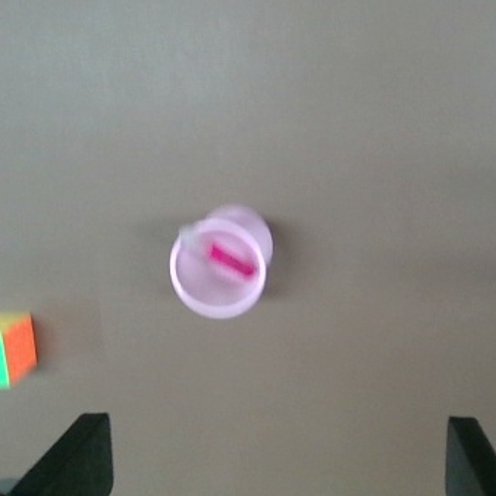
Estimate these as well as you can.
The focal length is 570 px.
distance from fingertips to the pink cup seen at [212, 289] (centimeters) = 43
